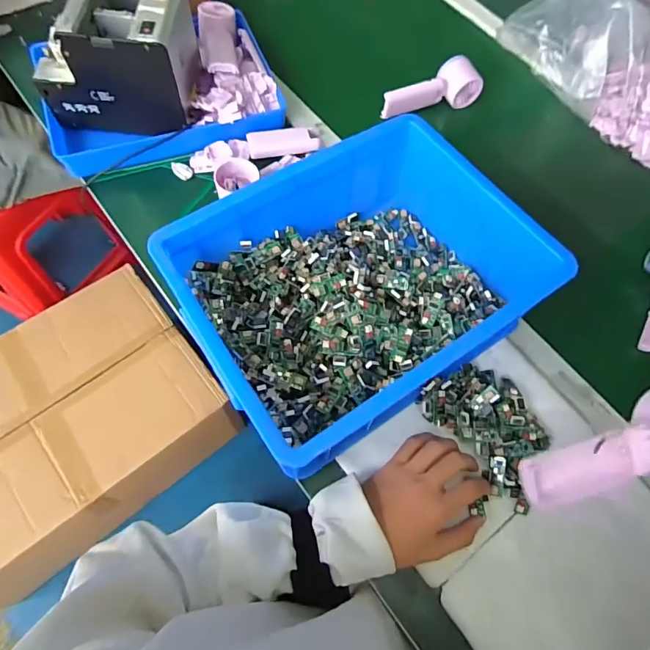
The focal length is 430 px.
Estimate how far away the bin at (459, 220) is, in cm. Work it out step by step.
Edges: (223, 388), (502, 191)
Real size ≈ 37.0 cm
Size in the image = √((502 - 223)² + (388 - 191)²) = 342 px
Depth = focal length · real size / size in the image = 430 · 37.0 / 342 = 46.5 cm
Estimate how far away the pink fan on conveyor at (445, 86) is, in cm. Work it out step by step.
Edges: (381, 119), (476, 68)
Real size ≈ 16.7 cm
Size in the image = √((476 - 381)² + (119 - 68)²) = 108 px
Depth = focal length · real size / size in the image = 430 · 16.7 / 108 = 66.5 cm
